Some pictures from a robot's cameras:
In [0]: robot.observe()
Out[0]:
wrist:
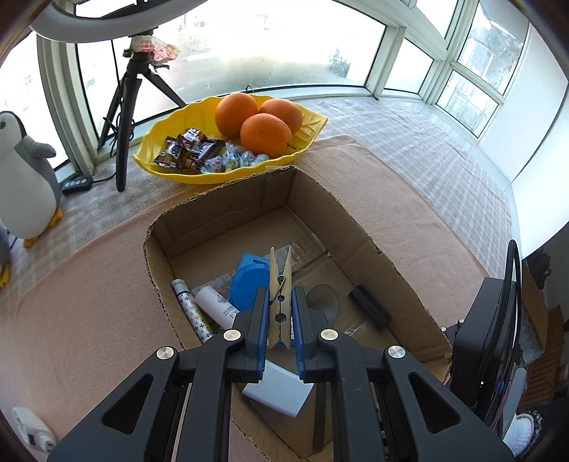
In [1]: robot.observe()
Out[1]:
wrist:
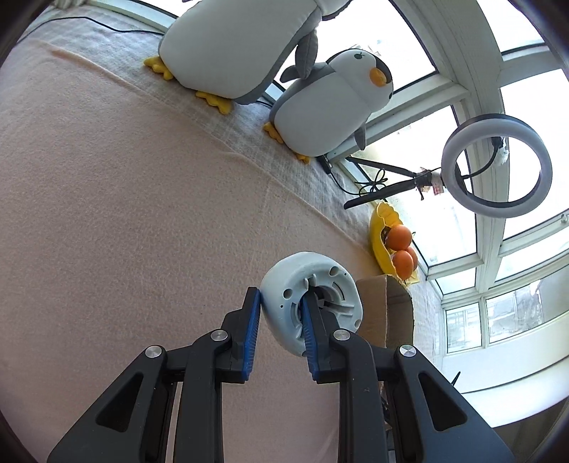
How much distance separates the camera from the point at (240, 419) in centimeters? About 15.2 cm from the camera.
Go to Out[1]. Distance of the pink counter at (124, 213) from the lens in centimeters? Close to 14.5 cm.
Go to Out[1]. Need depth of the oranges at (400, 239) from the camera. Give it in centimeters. Looks like 48.8 cm.
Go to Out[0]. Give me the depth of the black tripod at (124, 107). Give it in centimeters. 18.9 cm.
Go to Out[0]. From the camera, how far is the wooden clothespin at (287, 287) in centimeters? Depth: 11.8 cm.
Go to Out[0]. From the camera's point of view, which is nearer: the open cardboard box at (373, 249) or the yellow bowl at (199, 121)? That's the open cardboard box.
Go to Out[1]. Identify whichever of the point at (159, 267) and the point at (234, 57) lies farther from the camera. The farther one is the point at (234, 57).
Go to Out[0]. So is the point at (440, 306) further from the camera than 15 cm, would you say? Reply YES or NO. YES.
